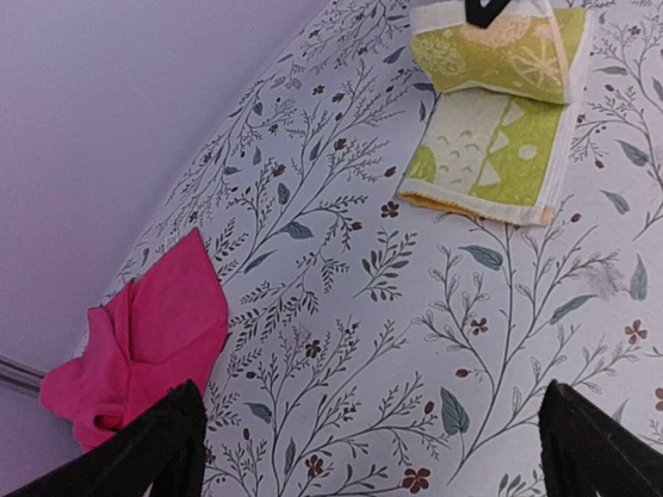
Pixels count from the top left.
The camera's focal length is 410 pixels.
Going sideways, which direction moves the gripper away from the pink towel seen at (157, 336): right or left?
right
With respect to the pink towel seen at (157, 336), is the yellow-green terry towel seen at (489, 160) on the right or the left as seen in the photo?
right
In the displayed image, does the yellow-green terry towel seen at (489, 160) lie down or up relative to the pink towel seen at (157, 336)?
up
